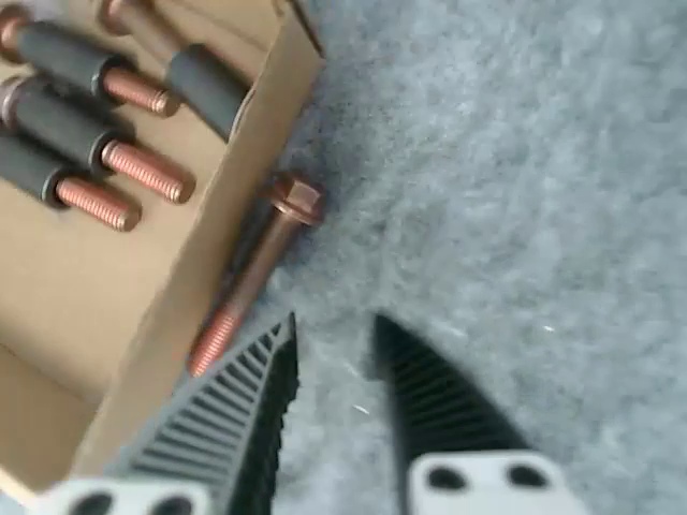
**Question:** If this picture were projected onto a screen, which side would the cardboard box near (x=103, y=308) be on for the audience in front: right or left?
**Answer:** left

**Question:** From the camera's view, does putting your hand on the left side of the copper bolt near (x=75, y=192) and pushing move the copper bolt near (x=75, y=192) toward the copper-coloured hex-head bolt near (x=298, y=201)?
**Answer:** yes

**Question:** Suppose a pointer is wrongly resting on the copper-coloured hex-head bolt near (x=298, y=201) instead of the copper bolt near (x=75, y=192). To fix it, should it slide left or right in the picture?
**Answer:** left

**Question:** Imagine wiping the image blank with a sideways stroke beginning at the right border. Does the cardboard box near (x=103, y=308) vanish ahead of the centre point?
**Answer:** no

